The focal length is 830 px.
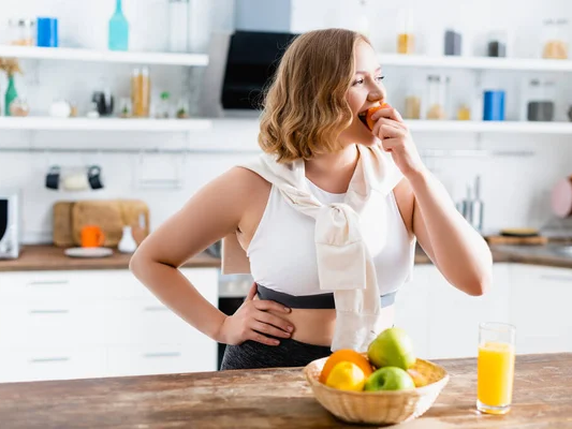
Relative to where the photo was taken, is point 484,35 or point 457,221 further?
point 484,35

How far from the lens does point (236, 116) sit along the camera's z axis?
13.0 ft

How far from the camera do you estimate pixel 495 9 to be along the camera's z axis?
4.47m

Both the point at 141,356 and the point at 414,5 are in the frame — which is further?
the point at 414,5

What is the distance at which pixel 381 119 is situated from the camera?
172cm

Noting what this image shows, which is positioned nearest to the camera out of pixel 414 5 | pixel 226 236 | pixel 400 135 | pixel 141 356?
pixel 400 135

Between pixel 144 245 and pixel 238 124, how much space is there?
231 cm

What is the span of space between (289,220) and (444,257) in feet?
1.16

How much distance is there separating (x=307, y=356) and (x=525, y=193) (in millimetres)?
3098

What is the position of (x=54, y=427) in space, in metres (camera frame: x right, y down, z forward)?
(-0.38, 0.35, 1.36)

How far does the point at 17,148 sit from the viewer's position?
3.97 metres

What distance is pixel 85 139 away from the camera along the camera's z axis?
13.3 ft

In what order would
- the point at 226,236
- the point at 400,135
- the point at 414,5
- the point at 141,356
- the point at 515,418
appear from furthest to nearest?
1. the point at 414,5
2. the point at 141,356
3. the point at 226,236
4. the point at 400,135
5. the point at 515,418

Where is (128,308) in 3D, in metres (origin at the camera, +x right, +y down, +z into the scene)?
(-0.67, 0.40, 3.52)

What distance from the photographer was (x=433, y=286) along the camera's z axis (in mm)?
3813

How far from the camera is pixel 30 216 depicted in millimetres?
4021

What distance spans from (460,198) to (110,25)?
2038 mm

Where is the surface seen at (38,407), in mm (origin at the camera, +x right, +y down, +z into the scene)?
(-433, 337, 1460)

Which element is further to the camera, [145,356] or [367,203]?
[145,356]

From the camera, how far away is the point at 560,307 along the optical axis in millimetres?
3718

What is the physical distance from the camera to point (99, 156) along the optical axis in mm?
4067

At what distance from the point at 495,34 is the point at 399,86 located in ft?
1.83

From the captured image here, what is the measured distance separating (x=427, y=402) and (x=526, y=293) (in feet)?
8.66
